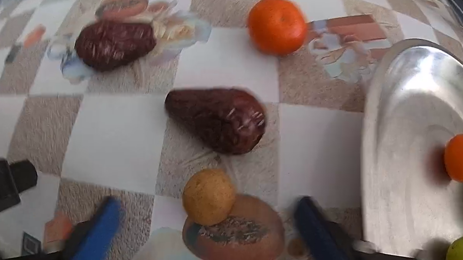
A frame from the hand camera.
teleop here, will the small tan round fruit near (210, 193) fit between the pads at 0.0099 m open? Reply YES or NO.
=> NO.
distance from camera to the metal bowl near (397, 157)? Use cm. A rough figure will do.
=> Around 12 cm.
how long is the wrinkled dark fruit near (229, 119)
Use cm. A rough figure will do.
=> Roughly 4 cm at its longest.
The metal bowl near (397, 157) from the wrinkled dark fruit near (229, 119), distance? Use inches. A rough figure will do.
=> Straight line: 5 in.
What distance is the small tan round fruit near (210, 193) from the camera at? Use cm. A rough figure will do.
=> It's roughly 10 cm from the lens.
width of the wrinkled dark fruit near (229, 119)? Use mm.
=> Looks like 31 mm.
